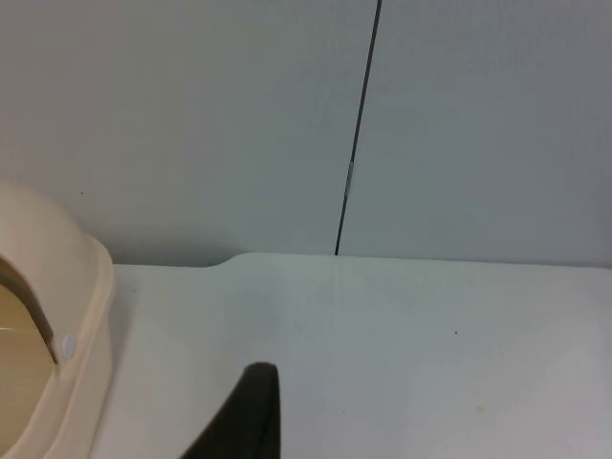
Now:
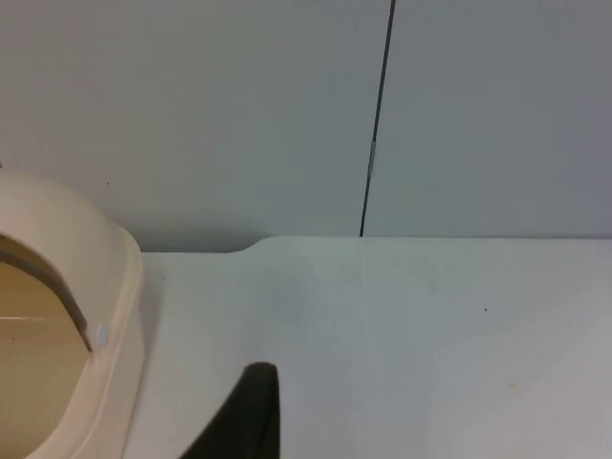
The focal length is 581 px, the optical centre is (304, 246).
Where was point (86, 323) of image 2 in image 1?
[53, 334]
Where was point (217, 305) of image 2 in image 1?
[189, 320]
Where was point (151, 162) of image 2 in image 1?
[127, 173]
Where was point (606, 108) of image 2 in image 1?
[577, 137]
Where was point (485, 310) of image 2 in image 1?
[456, 331]
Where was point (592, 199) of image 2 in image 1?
[561, 225]
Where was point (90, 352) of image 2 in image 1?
[56, 364]
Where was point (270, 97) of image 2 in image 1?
[249, 113]
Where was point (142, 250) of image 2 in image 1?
[113, 261]
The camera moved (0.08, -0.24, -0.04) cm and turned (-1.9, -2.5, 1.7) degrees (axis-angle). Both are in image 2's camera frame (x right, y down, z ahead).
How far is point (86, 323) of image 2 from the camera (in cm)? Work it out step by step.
In image 1: (53, 334)
Lens distortion: small
Corrected for the turn = (53, 334) rotated by (1.9, 2.5, -1.7) degrees = (86, 320)
Disparity in y = 320 − 323 = -3 px, too small to triangulate
Depth by eye ≈ 40.1 cm
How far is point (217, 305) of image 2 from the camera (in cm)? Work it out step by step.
In image 1: (189, 320)
Lens distortion: small
Corrected for the turn = (189, 320) rotated by (1.9, 2.5, -1.7) degrees = (217, 303)
Disparity in y = 303 − 305 = -2 px, too small to triangulate
Depth by eye ≈ 62.8 cm
